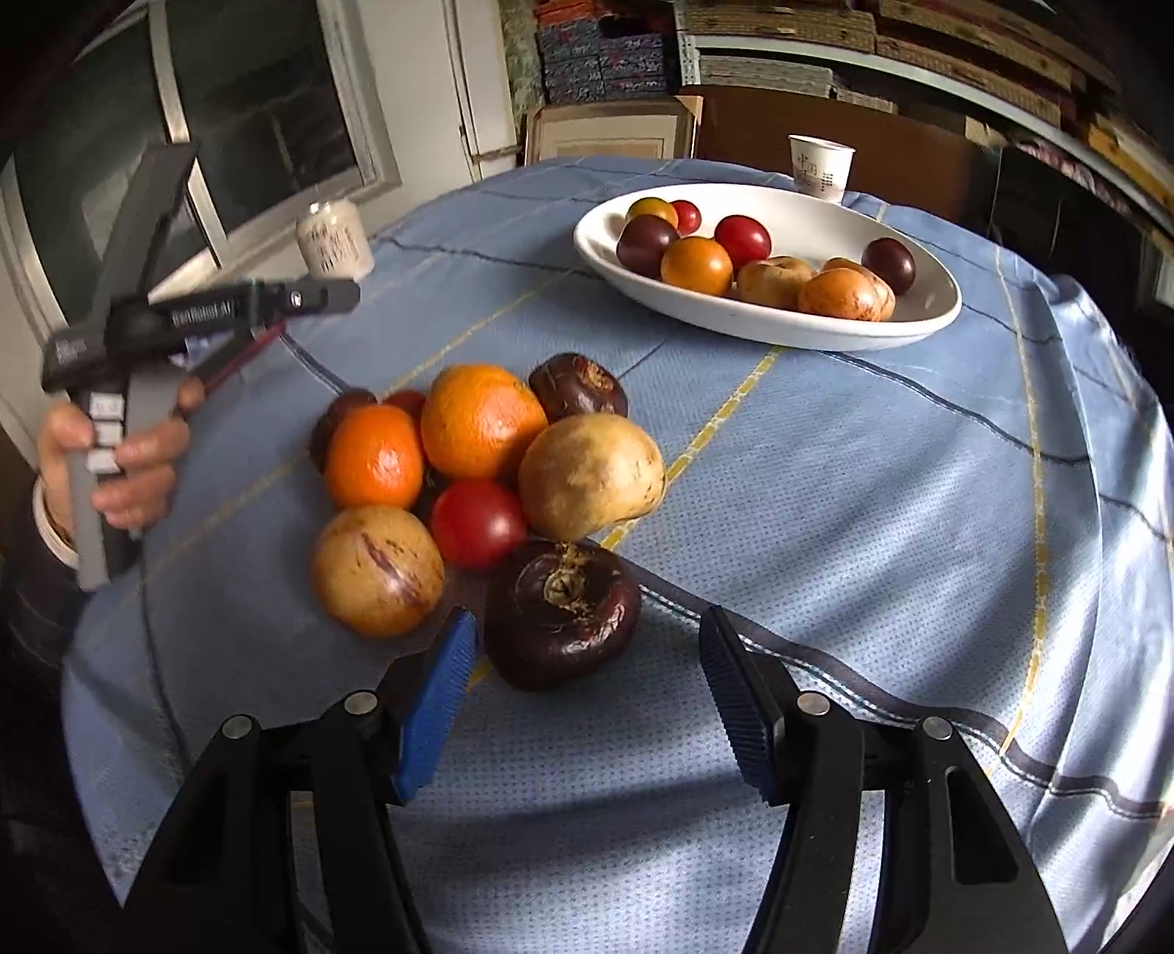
Prompt: To crop this photo so the red tomato near (478, 521) stays in but the paper cup near (821, 164) is cut off, which side should I trim from, right or left?
Response: right

Prompt: To widen the gap between the red tomato near (478, 521) and the paper cup near (821, 164) by moving only the red tomato near (478, 521), should it be shoved left or right in the image?
Response: left

Prompt: Which of the paper cup near (821, 164) or the red tomato near (478, 521) sits with a smaller gap to the image's lower border?
Response: the red tomato

